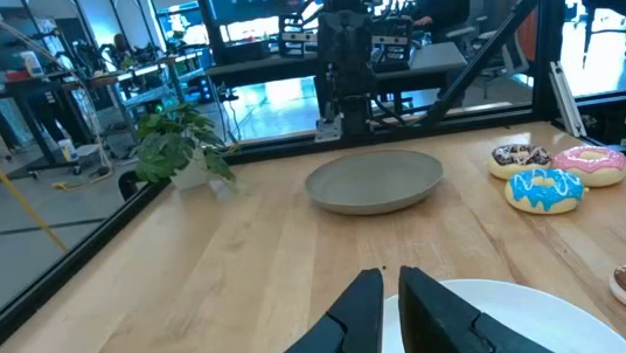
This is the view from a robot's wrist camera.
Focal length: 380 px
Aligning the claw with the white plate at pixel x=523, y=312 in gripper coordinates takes 11.9 cm right and 11.3 cm down.
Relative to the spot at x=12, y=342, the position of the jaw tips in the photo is higher.
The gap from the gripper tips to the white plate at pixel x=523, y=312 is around 21.8 cm.
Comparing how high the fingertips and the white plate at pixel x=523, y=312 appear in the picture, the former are higher.
